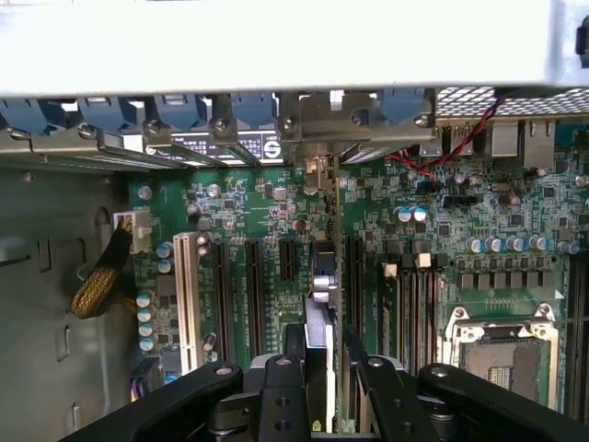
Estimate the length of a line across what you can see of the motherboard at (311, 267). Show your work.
True size: about 27.6 cm
Endpoints: (135, 267), (575, 267)
Size in the image = 575 - 135 = 440 px
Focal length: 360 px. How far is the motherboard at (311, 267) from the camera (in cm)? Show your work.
Distance = focal length * true size / size in the image = 360 * 27.6 / 440 = 22.6 cm
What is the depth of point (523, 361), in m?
0.23
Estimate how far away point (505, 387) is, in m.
0.23
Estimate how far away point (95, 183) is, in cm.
19.5
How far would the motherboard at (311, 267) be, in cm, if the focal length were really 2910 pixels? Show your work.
Distance = focal length * true size / size in the image = 2910 * 27.6 / 440 = 182.5 cm
